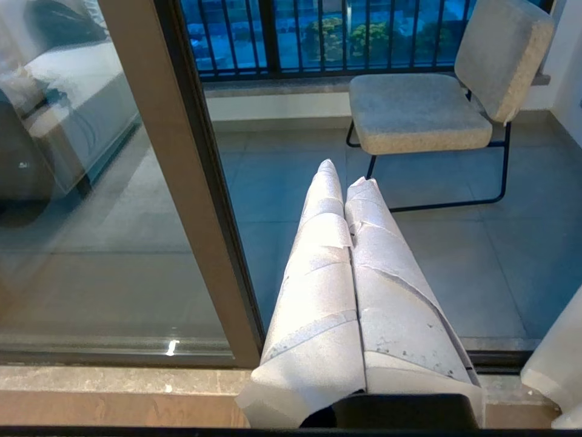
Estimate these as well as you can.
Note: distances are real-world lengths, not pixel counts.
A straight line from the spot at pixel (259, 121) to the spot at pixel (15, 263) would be 1.46 meters long.
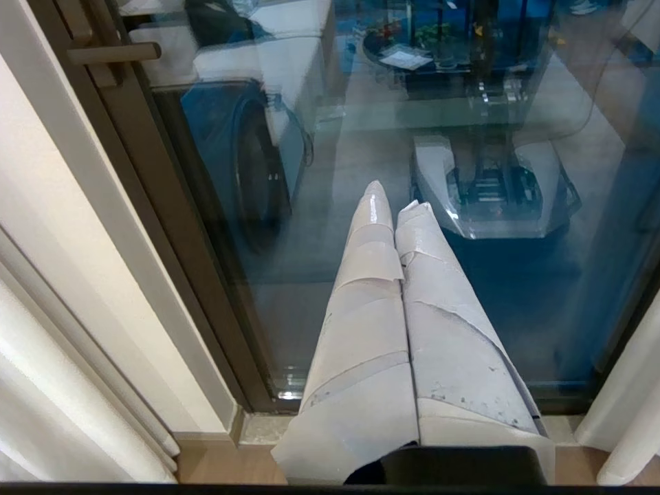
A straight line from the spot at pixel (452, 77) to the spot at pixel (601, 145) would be 0.25 meters long.
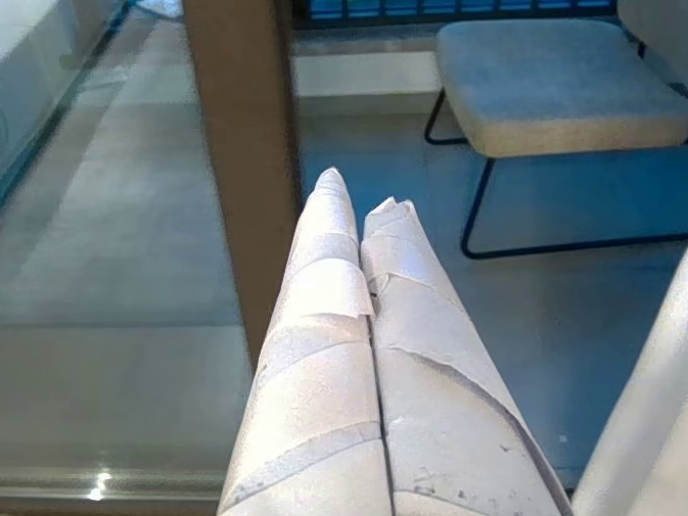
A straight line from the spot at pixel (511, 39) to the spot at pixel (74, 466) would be 1.25 meters long.
